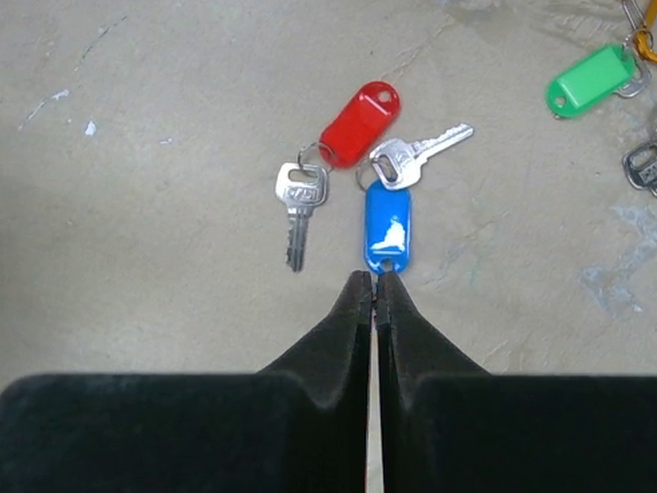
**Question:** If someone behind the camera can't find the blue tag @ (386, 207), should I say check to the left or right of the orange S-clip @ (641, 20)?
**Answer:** Left

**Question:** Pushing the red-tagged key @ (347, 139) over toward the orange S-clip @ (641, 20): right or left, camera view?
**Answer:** Right

